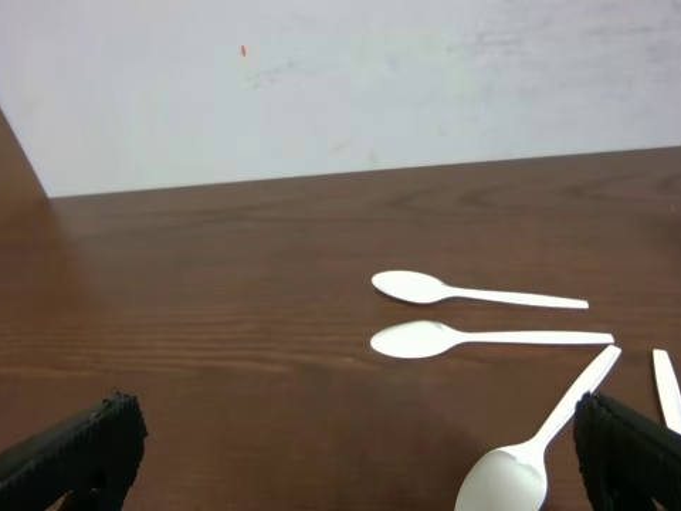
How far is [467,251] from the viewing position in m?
0.425

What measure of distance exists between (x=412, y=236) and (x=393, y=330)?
13.7cm

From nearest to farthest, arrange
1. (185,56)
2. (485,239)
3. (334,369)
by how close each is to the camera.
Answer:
(334,369)
(485,239)
(185,56)

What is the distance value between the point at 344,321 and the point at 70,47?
485 mm

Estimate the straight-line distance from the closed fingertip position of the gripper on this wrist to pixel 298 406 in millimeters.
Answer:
223

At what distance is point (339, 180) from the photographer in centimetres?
59.6

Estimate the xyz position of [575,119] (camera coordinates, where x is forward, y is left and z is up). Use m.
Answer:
(0.534, -0.278, 0.160)

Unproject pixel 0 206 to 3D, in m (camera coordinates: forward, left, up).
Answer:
(0.616, 0.449, 0.065)

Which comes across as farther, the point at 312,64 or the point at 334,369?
the point at 312,64

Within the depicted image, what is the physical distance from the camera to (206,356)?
0.358m

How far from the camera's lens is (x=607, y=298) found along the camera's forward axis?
13.71 inches

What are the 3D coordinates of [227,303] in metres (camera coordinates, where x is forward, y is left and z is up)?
(0.412, 0.100, -0.042)

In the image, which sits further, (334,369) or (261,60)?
(261,60)

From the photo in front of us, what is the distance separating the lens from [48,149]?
2.108 ft

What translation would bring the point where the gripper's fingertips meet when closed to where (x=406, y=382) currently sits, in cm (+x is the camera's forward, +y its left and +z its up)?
(21.4, -4.3, -5.2)

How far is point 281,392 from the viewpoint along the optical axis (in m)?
0.318

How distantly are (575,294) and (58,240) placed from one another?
0.570 m

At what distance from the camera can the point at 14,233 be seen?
605 mm

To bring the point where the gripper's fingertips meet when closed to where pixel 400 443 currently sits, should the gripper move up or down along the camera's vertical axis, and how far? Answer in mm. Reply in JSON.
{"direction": "down", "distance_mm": 78}

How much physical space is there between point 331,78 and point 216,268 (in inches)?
10.22

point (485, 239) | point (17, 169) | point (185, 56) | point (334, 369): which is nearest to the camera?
point (334, 369)

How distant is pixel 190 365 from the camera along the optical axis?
35.3 centimetres

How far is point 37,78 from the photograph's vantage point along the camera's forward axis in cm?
58.6

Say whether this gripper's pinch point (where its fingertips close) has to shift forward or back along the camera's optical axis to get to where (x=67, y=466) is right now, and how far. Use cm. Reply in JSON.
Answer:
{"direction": "back", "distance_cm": 2.1}

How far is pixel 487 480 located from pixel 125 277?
38.9cm

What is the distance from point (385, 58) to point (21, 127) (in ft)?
1.621
